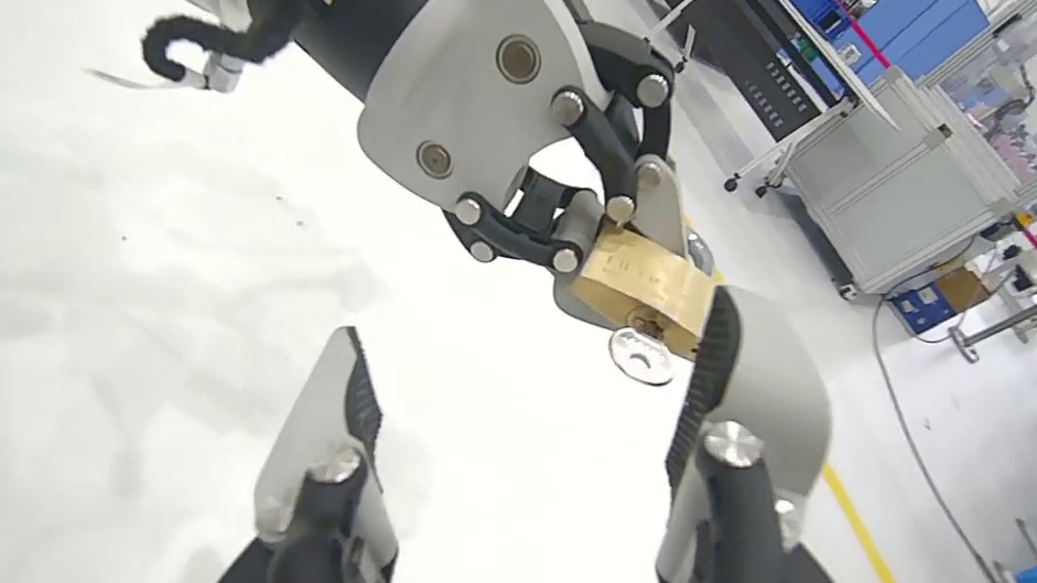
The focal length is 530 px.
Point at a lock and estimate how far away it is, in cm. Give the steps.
Pixel: (644, 284)
Edge pixels: (630, 325), (664, 248)
Size in pixels = sqrt((664 - 630)^2 + (325 - 248)^2) = 84 px
Real size ≈ 2.7 cm
Distance = focal length * real size / size in pixels = 530 * 2.7 / 84 = 17.0 cm
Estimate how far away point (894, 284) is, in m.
2.938
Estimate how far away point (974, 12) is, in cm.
566.9
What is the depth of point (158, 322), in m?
0.277
